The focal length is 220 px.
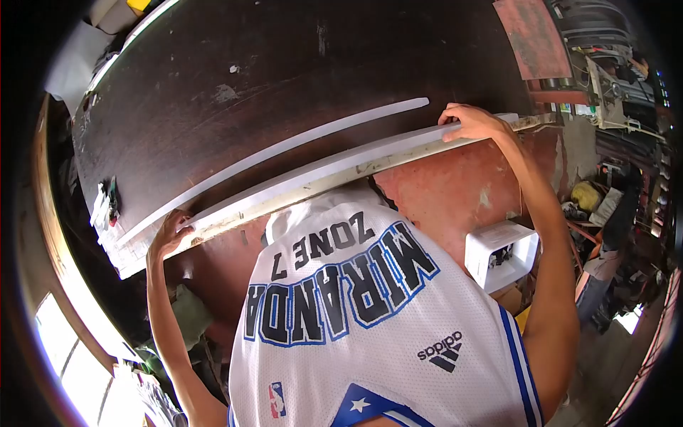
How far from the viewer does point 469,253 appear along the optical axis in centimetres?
155.3

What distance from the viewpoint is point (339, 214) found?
1.206ft

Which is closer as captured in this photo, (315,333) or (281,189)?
(315,333)

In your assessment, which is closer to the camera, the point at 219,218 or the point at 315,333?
the point at 315,333

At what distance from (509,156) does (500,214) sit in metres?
1.626

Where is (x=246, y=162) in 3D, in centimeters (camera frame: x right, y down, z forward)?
(-24.0, -11.5, 43.7)

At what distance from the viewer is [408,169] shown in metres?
1.305

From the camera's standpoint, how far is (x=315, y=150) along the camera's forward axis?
1.503 ft

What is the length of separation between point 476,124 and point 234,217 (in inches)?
22.65

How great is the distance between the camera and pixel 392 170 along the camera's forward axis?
4.397 ft

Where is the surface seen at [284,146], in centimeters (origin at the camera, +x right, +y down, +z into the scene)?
(-15.0, -14.7, 44.0)

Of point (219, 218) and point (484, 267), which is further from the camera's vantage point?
point (484, 267)

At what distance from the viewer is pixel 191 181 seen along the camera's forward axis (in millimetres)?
422

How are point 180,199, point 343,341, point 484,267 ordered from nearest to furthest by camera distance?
1. point 343,341
2. point 180,199
3. point 484,267

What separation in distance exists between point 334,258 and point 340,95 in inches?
13.45

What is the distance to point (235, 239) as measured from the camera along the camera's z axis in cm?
130.2

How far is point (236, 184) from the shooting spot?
45.0cm

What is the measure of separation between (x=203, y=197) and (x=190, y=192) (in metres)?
0.040

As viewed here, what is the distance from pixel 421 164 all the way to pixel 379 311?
122.7cm

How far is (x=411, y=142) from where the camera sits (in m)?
0.442

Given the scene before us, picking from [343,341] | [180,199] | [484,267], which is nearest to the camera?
[343,341]

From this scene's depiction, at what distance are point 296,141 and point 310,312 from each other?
34.6 cm

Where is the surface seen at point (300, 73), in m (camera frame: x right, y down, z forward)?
(-0.114, -0.301, 0.388)
